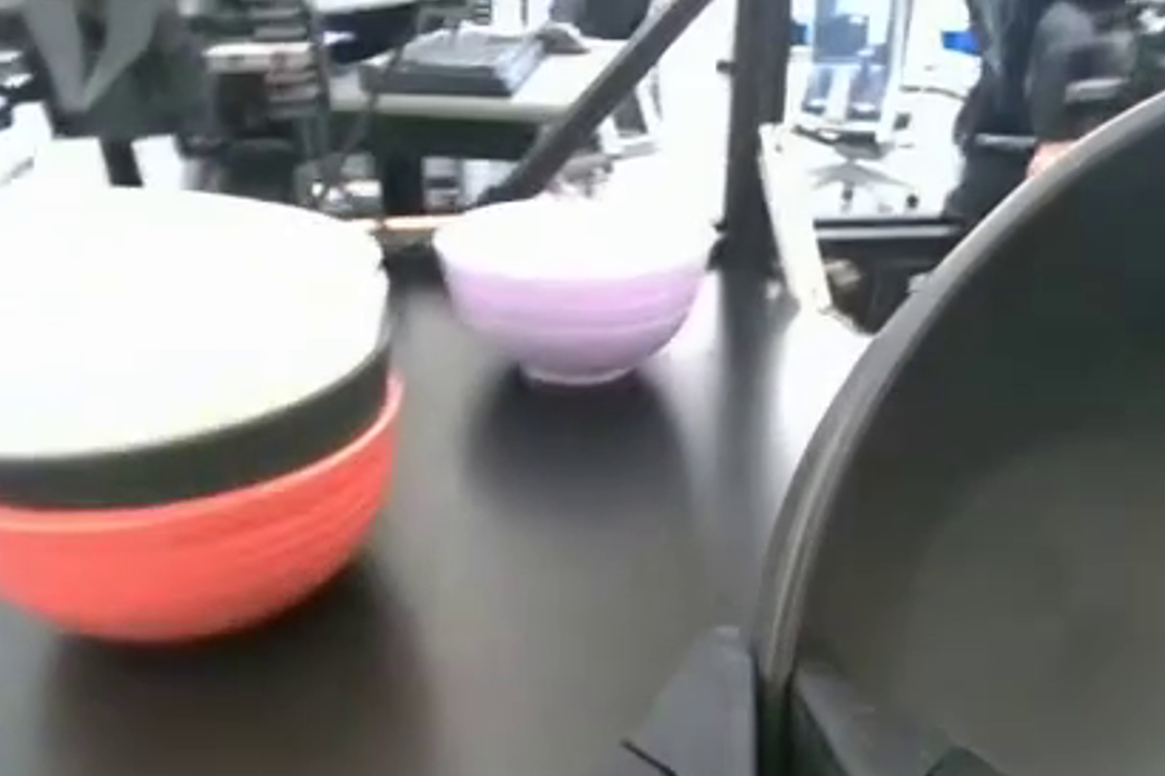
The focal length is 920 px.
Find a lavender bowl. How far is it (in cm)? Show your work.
Location: (566, 325)
Endpoints: (450, 289), (697, 289)
Apparent size = 697 - 450 = 247 px
Real size ≈ 12.8 cm
Depth = focal length · real size / apparent size = 920 · 12.8 / 247 = 47.7 cm
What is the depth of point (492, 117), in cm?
100.4
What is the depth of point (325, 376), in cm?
27.3
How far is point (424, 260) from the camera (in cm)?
73.6
